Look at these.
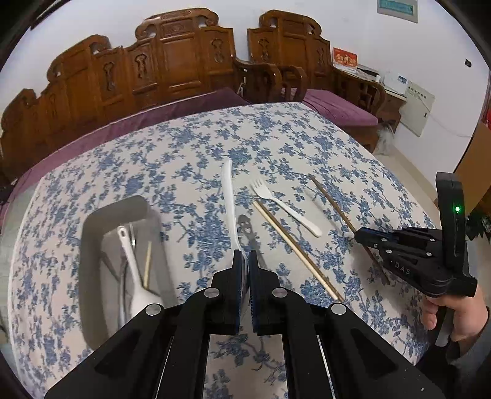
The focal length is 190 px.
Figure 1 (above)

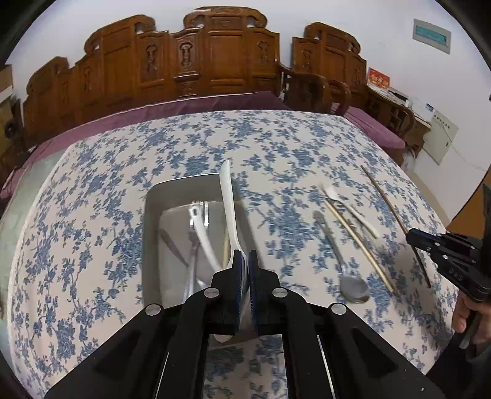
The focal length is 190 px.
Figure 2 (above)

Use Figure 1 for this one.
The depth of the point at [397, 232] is 18.3 centimeters.
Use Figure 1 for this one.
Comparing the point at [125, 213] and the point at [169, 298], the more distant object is the point at [125, 213].
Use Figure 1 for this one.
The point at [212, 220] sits 28.6 centimeters from the camera.
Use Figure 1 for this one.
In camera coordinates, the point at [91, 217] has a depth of 22.4 centimeters.
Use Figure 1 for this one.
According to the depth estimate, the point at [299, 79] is 64.7 centimeters from the camera.
